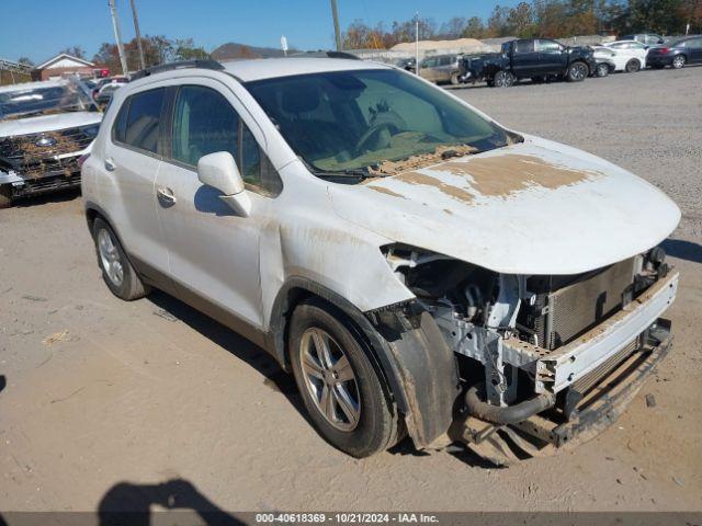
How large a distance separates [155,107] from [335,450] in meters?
2.71

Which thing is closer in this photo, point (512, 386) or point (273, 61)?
point (512, 386)

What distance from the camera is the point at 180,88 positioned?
3.95 metres

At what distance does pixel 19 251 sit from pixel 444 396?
657 cm

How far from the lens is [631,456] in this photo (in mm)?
2975

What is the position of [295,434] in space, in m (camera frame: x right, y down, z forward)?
(-0.32, 0.98, 3.37)

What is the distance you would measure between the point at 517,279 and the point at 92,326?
12.5 ft

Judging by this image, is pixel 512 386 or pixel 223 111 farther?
pixel 223 111

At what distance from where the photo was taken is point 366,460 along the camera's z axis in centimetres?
311

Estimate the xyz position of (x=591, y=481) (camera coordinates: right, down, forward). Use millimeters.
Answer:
(1157, 1051, 2840)

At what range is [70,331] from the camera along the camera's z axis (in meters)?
4.92

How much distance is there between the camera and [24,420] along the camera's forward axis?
3.71m

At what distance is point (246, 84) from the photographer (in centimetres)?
346

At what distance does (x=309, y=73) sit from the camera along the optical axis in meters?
3.77

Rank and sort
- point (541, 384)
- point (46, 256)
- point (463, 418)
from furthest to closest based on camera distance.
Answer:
point (46, 256)
point (463, 418)
point (541, 384)

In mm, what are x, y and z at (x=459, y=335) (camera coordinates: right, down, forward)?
(493, 333, 2695)

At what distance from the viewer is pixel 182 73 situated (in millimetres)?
3980

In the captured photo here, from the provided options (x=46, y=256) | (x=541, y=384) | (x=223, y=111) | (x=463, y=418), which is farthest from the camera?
(x=46, y=256)

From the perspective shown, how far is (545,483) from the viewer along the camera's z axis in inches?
112

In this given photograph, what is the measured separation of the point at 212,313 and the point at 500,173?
6.73ft

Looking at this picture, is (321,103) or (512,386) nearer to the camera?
(512,386)

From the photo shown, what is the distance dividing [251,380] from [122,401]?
0.83 metres

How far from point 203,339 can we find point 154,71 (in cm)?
208
